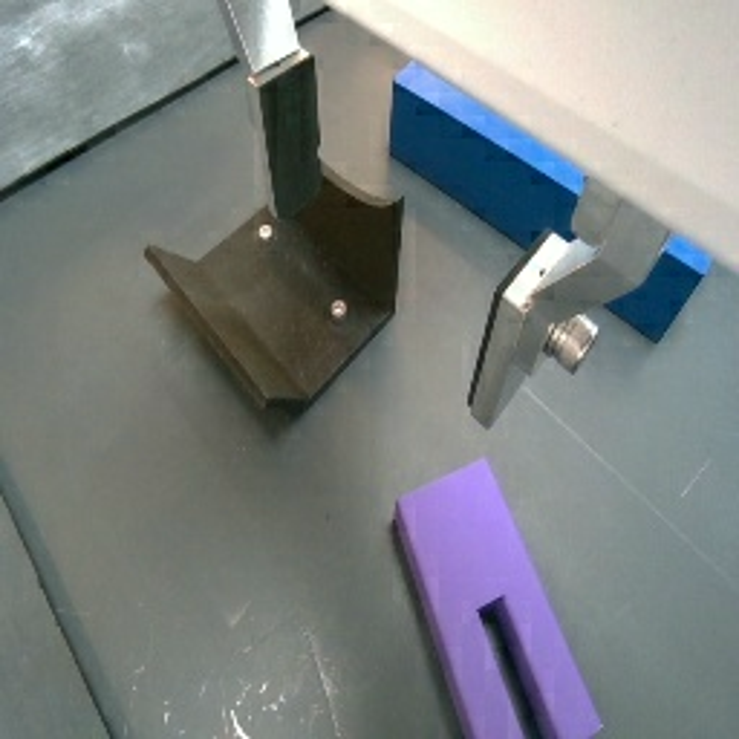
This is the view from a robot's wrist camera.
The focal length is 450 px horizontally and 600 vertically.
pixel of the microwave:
can't see any microwave
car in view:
no
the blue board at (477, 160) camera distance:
13 inches
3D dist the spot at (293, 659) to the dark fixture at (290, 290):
7 inches
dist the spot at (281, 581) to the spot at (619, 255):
8 inches
